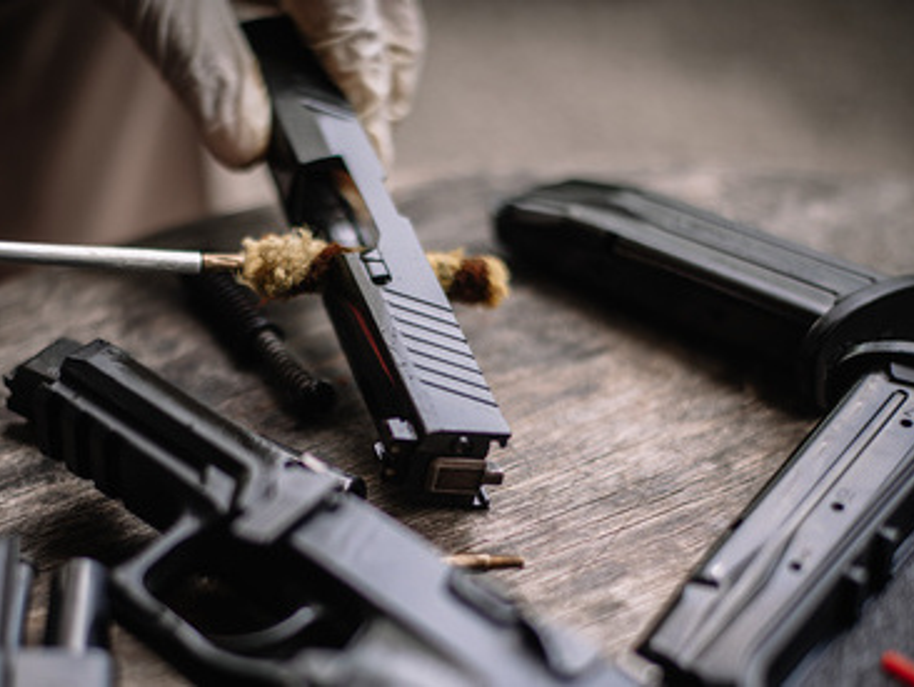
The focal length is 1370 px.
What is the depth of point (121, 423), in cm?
40.5
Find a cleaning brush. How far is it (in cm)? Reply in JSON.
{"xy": [250, 261], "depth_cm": 46.0}
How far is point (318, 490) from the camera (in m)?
0.374
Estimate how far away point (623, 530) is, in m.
0.429
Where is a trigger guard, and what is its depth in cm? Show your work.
Position in the image: (188, 633)
Endpoints: (113, 573), (278, 665)
Size in pixels = √((278 − 113)² + (665 − 573)²) = 189 px
Real size ≈ 5.0 cm
Depth = focal length × real size ÷ size in pixels = 1370 × 5.0 ÷ 189 = 36.2 cm
